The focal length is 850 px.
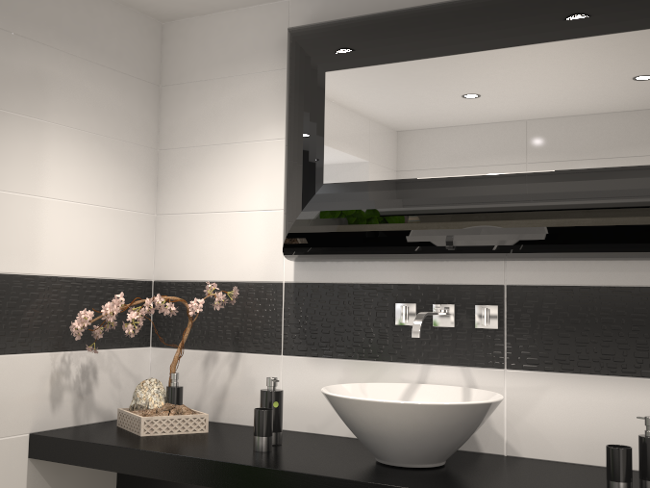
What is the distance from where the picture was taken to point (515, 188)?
2639mm

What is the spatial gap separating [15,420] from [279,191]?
1279 millimetres

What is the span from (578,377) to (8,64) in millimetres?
2173

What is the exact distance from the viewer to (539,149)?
2.60 meters

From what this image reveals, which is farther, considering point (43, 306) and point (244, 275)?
point (244, 275)

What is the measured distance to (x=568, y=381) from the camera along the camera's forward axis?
278cm

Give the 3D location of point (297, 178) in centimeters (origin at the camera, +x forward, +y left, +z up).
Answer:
(301, 10, 23)

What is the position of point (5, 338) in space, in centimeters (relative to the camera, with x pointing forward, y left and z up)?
(287, 110, -32)

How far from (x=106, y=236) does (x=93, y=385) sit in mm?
581

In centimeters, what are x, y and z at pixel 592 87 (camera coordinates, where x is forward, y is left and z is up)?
(255, -78, 46)

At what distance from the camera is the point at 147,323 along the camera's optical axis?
11.6 feet

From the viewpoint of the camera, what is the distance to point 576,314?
278 centimetres

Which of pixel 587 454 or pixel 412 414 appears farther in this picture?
pixel 587 454

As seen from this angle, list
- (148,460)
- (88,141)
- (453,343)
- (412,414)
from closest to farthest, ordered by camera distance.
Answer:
(412,414), (148,460), (453,343), (88,141)

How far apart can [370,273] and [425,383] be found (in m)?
0.43

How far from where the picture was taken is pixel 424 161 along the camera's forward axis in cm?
277

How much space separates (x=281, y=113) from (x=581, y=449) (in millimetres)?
1629

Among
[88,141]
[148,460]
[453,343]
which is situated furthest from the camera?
[88,141]

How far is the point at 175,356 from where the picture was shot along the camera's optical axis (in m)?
3.21

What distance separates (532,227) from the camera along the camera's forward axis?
2.65m

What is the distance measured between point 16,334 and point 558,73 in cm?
198

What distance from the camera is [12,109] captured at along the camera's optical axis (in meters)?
2.90

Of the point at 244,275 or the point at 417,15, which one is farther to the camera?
the point at 244,275
